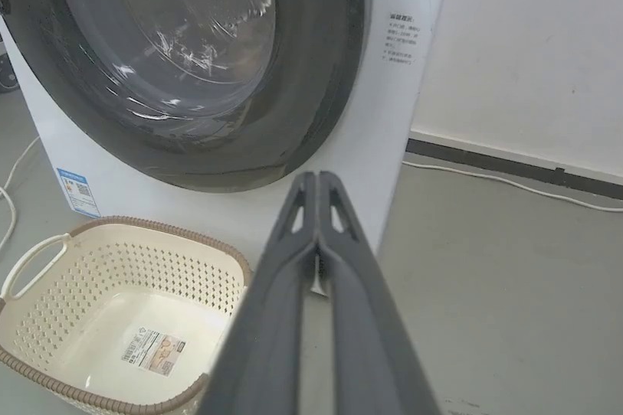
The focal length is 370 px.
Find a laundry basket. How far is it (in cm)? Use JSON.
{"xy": [110, 330], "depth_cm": 58.8}
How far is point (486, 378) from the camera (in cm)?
56.8
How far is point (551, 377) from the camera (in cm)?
57.0
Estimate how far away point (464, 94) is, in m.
0.908
